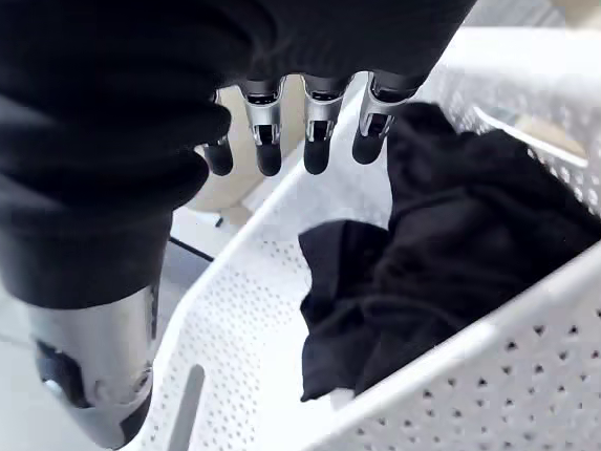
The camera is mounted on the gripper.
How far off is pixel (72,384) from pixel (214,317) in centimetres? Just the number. 28.1
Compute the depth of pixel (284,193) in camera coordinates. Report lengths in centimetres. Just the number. 31.0
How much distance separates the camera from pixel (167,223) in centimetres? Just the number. 8.2
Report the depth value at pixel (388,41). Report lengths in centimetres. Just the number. 7.1
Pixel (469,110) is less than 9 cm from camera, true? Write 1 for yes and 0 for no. 0
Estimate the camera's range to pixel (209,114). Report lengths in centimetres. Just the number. 6.1
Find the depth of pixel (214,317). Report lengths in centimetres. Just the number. 36.1
